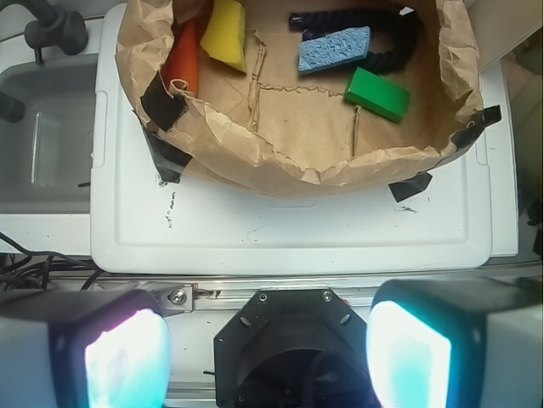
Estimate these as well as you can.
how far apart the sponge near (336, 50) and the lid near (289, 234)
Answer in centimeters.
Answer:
about 17.8cm
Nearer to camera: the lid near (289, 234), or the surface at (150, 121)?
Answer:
the surface at (150, 121)
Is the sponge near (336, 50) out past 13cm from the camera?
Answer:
yes
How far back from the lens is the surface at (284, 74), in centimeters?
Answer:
about 28.4cm
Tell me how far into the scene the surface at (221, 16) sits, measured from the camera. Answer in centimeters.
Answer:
about 24.7cm
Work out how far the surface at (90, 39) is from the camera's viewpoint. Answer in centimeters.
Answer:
about 30.3cm
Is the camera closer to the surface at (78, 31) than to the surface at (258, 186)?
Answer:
no
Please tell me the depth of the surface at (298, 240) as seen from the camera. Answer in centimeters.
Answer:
about 27.7cm
